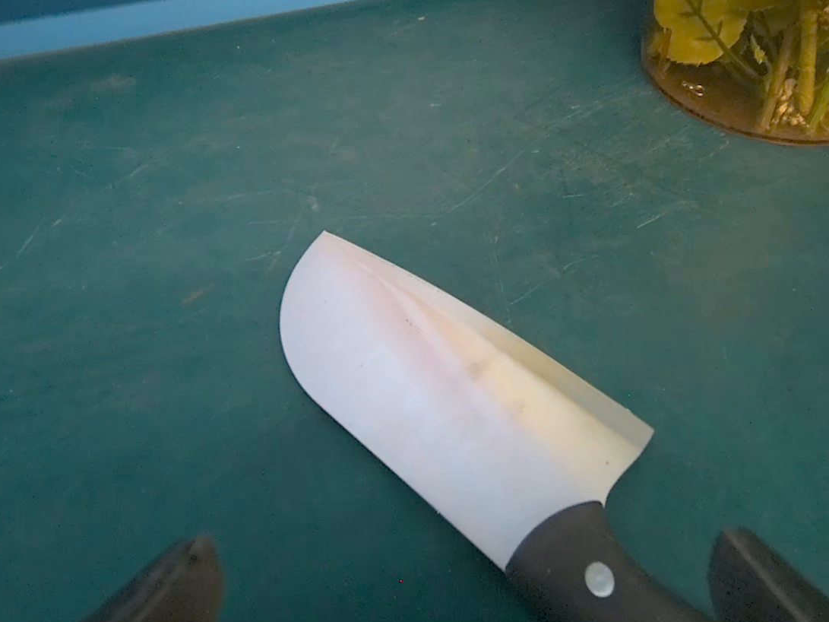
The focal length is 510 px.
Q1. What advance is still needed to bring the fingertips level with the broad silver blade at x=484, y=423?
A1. ~0.055 m

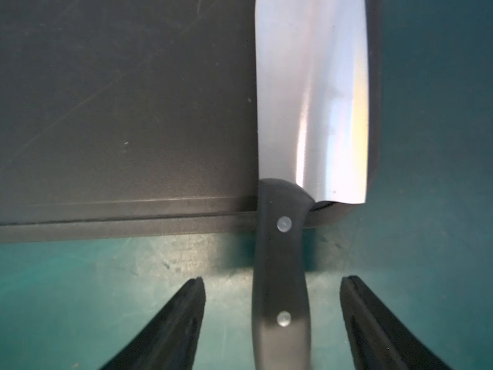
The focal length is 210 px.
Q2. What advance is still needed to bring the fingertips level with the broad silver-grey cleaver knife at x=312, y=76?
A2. ~0.068 m

